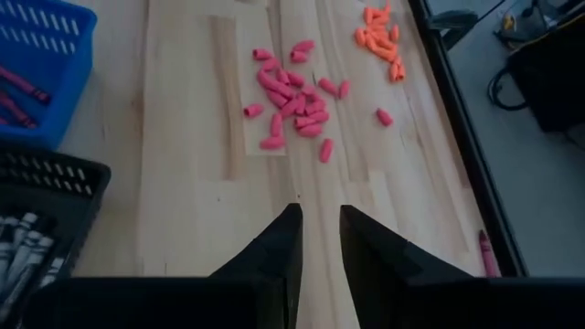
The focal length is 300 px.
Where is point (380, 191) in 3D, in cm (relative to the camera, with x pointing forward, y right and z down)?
(33.5, 9.7, 2.9)

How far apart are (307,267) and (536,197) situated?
6.756 ft

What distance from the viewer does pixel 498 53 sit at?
7.302ft

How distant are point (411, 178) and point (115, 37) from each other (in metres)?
0.357

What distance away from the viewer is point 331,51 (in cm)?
38.9

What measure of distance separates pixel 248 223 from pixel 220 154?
2.79 inches

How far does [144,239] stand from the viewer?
0.780 ft

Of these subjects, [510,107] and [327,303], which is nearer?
[327,303]

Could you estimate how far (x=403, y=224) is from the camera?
1.079 ft

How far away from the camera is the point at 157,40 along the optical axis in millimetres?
307

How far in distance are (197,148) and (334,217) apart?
0.150m

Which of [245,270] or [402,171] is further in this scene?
[402,171]

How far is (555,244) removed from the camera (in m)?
1.661

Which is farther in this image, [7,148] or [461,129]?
[461,129]

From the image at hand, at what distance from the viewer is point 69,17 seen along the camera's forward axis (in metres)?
0.233

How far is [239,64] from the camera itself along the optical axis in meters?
0.331

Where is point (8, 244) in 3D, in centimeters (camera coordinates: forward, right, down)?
(19.5, -19.0, 5.2)
